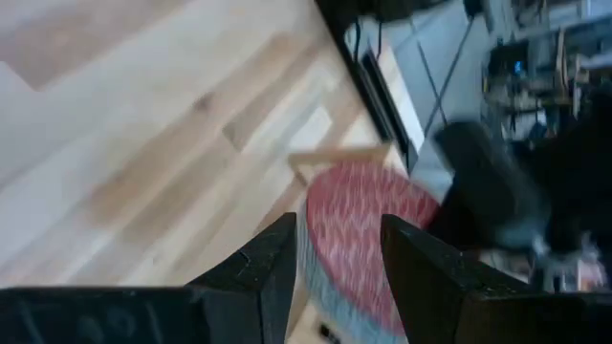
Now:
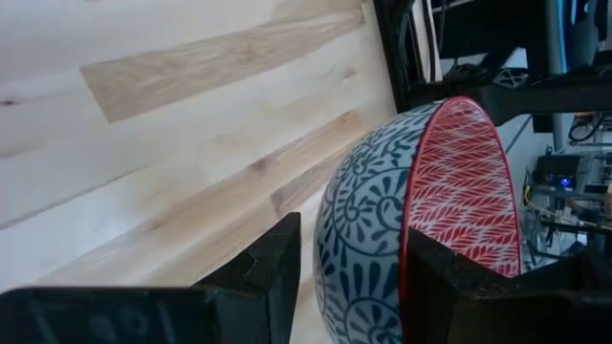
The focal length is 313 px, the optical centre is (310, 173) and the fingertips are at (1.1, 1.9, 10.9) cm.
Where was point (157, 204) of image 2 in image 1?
[111, 162]
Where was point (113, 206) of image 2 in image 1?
[69, 173]
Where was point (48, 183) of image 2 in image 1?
out of view
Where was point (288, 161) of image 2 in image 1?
[230, 93]
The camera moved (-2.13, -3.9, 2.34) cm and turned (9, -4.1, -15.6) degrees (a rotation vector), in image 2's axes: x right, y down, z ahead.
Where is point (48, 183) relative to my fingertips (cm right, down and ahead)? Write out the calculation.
Match in image 1: out of view, so can't triangulate
Depth ~ 22.1 cm
Right of the camera ~ -18.8 cm
Down from the camera ~ 0.7 cm
Offset = (right, down, depth) - fingertips = (-18.8, 0.7, 22.1) - (1.1, 1.9, 10.9) = (-19.9, -1.2, 11.2) cm
Between the fingers? no
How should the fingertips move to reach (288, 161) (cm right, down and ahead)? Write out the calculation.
Match in image 1: (230, 93)
Lens distortion: small
Corrected for the turn = (230, 93) rotated by (-9, 4.1, 15.6) degrees = (272, 129)
Shift in y = 129 - 161 = -32 px
Pixels from centre = 129 - 173 = -44 px
Depth = (focal length * move down - pixels from centre * move ahead) / shift = (313 * (-3.9) - (-44) * 2.34) / (-32) = (-1220.7 - (-102.96)) / (-32) = -1117.74 / (-32) = 34.9 cm
Right of the camera ~ -2.5 cm
Down from the camera ~ -1.5 cm
Offset = (right, down, depth) - fingertips = (-2.5, -1.5, 34.9) - (1.1, 1.9, 10.9) = (-3.6, -3.4, 24.0) cm
Between the fingers? no
